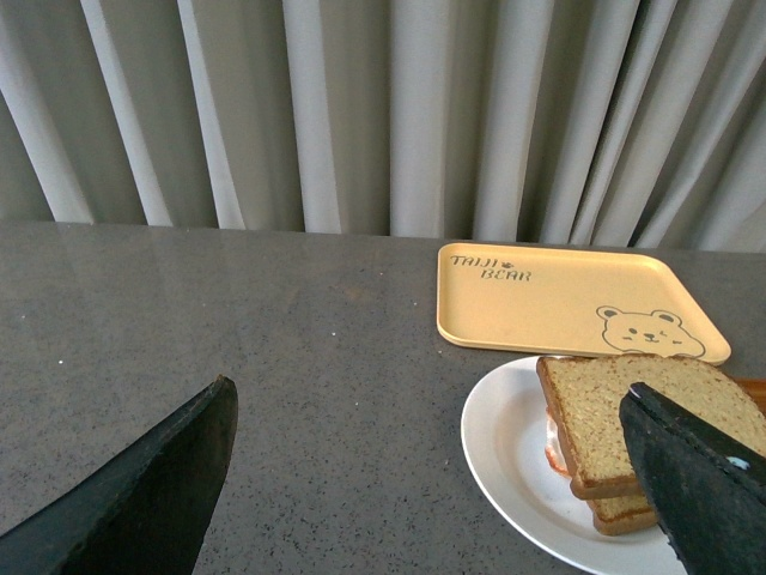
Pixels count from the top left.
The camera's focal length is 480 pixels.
> How far must I push the gripper forward so the fingertips line up with the plate @ (x=504, y=412)? Roughly is fine.
22 centimeters
> My hand camera: how far up or down to the plate @ (x=504, y=412) from my aim? Roughly is fine.
22 centimeters down
> Side offset from my fingertips to the plate @ (x=504, y=412)? Roughly is fine.
9 centimeters right
